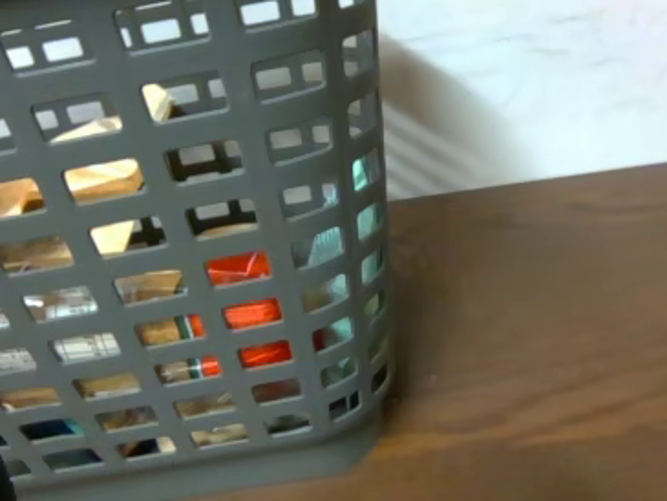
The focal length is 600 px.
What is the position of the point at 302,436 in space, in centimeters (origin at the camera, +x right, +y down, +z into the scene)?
(-1.5, 9.2, 29.2)

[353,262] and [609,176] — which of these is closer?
[353,262]

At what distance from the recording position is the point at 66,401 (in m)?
0.27

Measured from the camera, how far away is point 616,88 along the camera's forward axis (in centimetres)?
56.1

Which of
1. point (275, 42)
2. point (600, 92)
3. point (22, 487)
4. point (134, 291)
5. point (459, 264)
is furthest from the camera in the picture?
point (600, 92)

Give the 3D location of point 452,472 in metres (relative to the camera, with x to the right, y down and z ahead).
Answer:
(0.062, 0.116, 0.300)

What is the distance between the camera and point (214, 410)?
0.28 metres

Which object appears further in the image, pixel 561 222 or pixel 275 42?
pixel 561 222

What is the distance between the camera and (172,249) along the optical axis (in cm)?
22.7

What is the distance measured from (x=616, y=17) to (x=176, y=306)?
1.614ft

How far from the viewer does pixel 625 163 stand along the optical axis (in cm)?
59.5

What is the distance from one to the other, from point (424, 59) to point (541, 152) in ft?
0.50

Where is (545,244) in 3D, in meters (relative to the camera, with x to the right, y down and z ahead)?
(0.179, -0.005, 0.489)

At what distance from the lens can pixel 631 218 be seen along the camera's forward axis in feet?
1.64

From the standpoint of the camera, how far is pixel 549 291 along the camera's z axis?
0.43m

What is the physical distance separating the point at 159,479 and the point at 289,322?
0.428 feet

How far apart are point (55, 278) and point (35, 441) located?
103 millimetres

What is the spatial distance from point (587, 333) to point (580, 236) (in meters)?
0.14

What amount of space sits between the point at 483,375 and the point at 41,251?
25.3 centimetres

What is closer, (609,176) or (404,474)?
(404,474)

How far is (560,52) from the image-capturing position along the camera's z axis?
1.802 feet

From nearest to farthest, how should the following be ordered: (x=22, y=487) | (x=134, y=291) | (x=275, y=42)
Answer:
1. (x=275, y=42)
2. (x=134, y=291)
3. (x=22, y=487)

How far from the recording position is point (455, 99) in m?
0.58
